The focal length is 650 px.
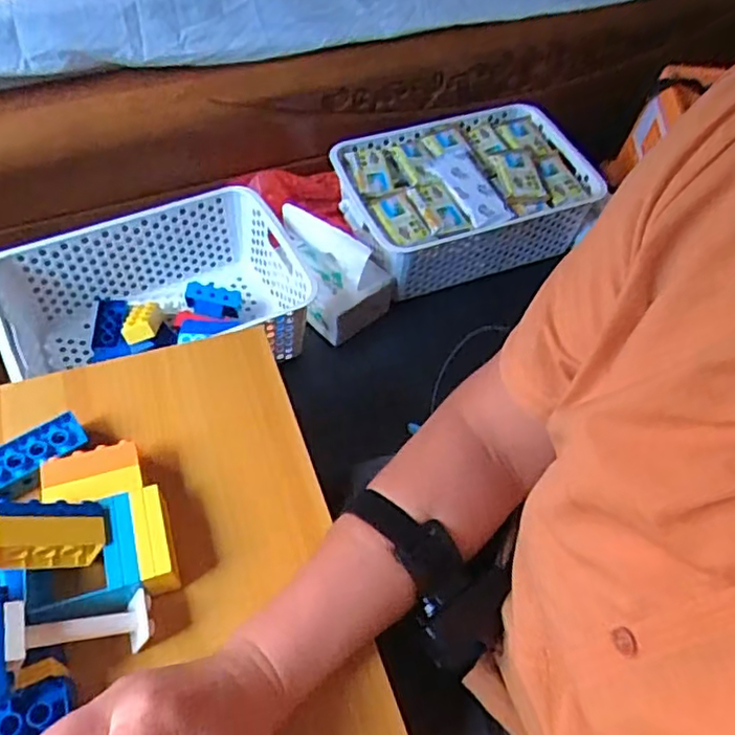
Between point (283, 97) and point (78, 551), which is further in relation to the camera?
point (283, 97)

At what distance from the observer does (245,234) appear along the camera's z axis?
823mm

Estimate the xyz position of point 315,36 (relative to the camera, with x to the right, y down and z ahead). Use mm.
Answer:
(-66, -425, 832)

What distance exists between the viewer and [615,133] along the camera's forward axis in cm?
112.1

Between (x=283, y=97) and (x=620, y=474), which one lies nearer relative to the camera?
(x=620, y=474)

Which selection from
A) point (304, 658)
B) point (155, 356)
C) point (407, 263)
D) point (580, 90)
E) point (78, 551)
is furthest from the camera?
point (580, 90)

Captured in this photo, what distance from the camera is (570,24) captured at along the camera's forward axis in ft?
3.121

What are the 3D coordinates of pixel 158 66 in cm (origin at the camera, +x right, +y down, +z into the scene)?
(-25.4, -36.7, 79.0)

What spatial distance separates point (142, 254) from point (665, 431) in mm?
672

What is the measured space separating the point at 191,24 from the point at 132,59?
0.082 meters

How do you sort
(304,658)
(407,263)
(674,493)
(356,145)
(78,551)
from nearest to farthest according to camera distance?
(674,493)
(304,658)
(78,551)
(407,263)
(356,145)

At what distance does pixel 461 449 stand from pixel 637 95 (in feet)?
2.997

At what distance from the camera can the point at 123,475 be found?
44.6 centimetres

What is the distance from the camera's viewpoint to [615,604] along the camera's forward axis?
0.299 m

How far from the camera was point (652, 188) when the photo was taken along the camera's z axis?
0.287 meters

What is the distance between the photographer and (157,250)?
0.792m

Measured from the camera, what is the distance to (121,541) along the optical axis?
0.420 meters

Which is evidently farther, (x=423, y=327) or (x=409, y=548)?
(x=423, y=327)

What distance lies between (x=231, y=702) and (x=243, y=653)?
3.5cm

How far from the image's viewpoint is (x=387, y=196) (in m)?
0.818

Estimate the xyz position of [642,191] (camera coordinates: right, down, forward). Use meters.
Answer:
(0.125, -0.080, 0.294)

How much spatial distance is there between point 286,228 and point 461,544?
0.474 meters

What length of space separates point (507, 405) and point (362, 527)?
0.396 feet
